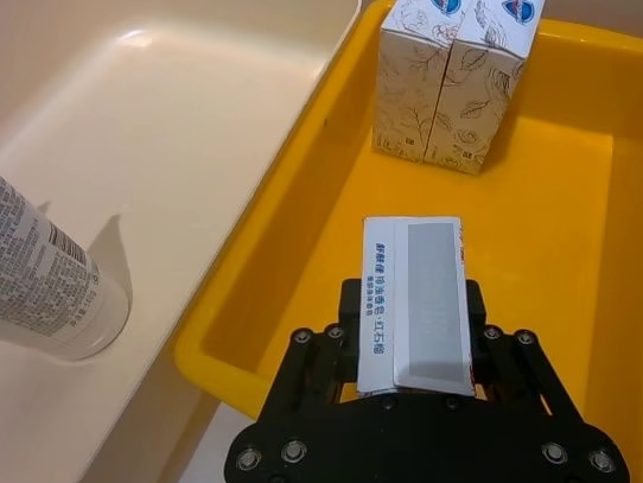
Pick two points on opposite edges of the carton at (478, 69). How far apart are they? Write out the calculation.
Physical span ≈ 3.4 cm
Endpoints: (449, 60), (516, 82)
Apparent span = √((516 - 449)² + (82 - 60)²) = 71 px
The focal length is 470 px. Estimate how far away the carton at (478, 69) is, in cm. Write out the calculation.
Distance from the camera = focal length × physical span / apparent span = 470 × 3.4 / 71 = 22.5 cm
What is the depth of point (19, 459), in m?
0.225
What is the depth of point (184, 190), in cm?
30.7
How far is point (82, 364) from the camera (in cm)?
24.7
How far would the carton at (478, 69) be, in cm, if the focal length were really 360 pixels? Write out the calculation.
Distance from the camera = focal length × physical span / apparent span = 360 × 3.4 / 71 = 17.2 cm
